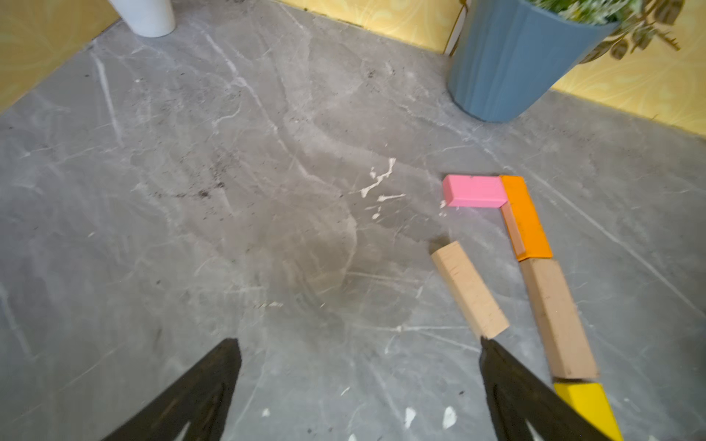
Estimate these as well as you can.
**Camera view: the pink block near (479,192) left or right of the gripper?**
Right.

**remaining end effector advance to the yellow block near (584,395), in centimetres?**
About 4.3 cm.

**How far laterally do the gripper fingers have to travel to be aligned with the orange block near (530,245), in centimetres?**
Right by 16.7 cm.

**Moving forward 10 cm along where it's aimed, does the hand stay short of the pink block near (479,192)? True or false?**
True.

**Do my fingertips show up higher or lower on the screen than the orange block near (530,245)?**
Lower.

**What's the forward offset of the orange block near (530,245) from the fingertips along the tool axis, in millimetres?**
About 134 mm.

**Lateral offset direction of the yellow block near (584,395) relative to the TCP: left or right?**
Right.

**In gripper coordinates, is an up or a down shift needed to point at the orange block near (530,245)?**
Down.

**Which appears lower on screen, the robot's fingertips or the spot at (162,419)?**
The spot at (162,419).

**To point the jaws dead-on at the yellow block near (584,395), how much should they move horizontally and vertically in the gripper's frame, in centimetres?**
Right by 17.1 cm / down by 10.8 cm.

